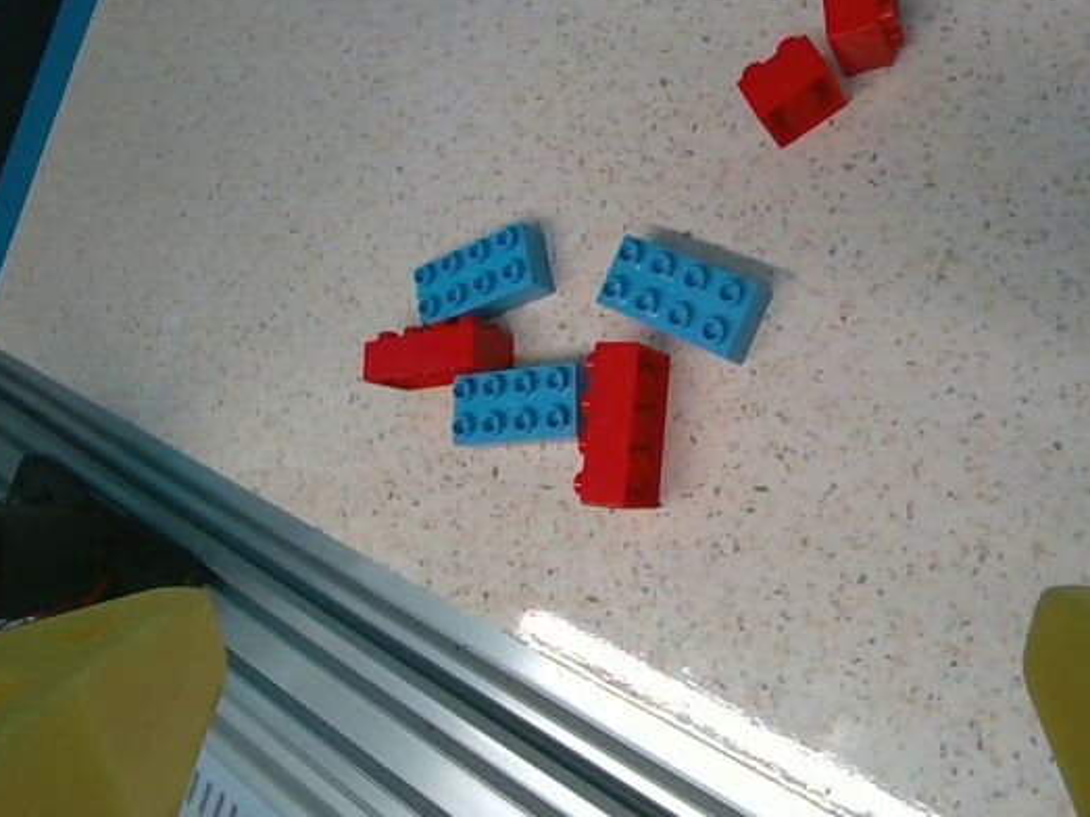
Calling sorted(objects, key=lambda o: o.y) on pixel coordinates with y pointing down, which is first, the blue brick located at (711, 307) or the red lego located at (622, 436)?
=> The blue brick.
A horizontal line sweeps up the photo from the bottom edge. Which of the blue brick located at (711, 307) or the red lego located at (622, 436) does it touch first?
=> The red lego.
